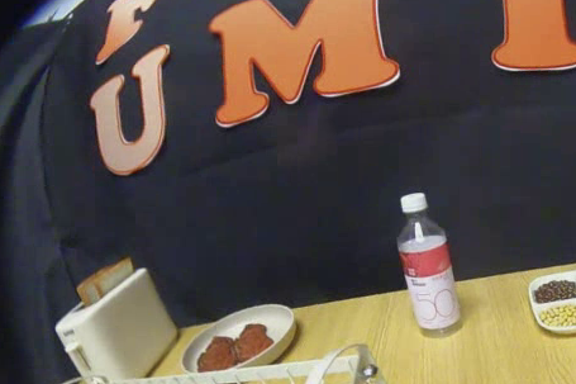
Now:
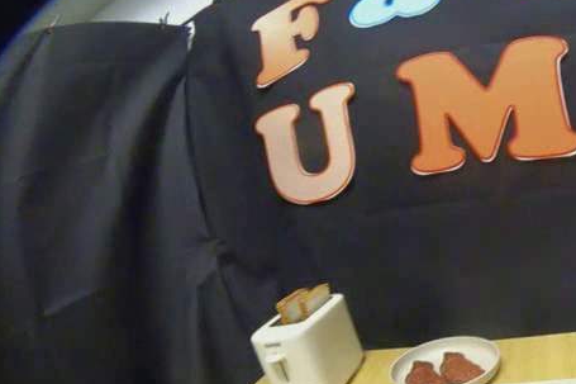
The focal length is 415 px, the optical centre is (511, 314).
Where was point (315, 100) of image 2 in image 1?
[137, 67]
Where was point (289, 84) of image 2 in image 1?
[121, 56]
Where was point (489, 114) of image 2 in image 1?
[295, 52]
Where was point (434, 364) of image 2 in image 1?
[233, 340]
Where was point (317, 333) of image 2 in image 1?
[107, 316]
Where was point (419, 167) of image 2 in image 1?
[223, 119]
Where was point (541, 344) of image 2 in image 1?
[353, 308]
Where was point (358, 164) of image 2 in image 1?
[168, 124]
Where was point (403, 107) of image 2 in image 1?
[212, 59]
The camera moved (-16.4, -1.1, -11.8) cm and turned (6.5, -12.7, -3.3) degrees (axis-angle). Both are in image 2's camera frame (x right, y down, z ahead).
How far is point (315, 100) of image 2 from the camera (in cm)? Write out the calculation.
Match in image 1: (137, 67)
Lens distortion: too large to triangulate
Depth ~ 72.8 cm
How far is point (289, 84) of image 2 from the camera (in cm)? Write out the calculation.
Match in image 1: (121, 56)
Lens distortion: too large to triangulate
Depth ~ 71.5 cm
